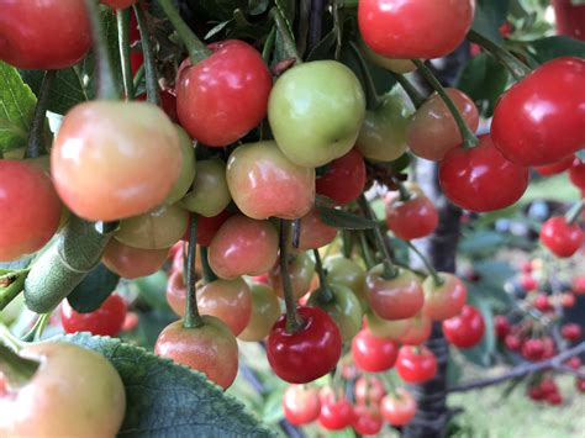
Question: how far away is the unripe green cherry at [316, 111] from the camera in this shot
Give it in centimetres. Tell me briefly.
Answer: Around 18.7 centimeters.

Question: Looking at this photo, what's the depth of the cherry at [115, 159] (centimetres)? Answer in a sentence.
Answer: I'd estimate 15.9 centimeters.

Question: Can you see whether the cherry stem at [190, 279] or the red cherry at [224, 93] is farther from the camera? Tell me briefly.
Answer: Looks like the cherry stem.

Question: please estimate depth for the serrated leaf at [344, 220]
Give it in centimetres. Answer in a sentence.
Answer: The depth is 23.6 centimeters.

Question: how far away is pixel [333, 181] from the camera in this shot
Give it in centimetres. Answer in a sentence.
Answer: Pixel [333, 181] sits about 24.2 centimeters away.

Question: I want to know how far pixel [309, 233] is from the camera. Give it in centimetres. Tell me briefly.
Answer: Somewhere near 24.1 centimeters.

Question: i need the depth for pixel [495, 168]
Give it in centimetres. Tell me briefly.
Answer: Looks like 22.6 centimeters.

